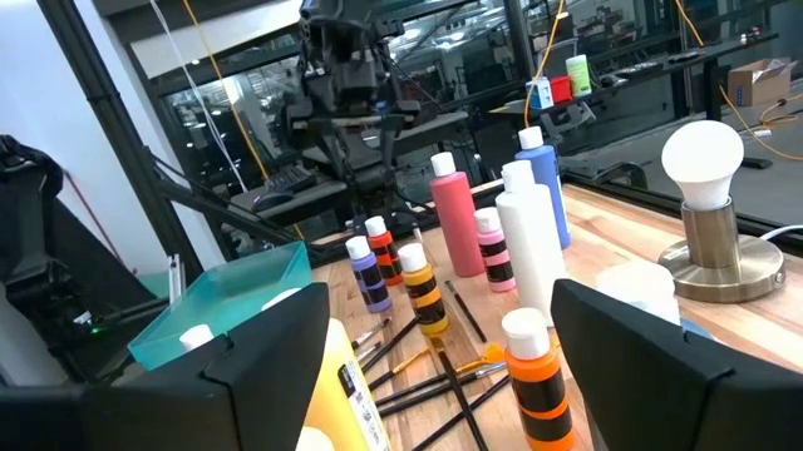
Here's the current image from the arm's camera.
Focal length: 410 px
Which of the orange bottle at (531, 352) or the blue bottle at (547, 157) survives longer if the picture is cropped upward from its bottom?
=> the blue bottle
Suppose the picture is rotated 270 degrees counterclockwise. Is the orange bottle at (531, 352) then in the top or bottom half?
=> bottom
Which way should the wrist camera pan, left or right, to bring the blue bottle at (547, 157) to the middle of the image?
=> right
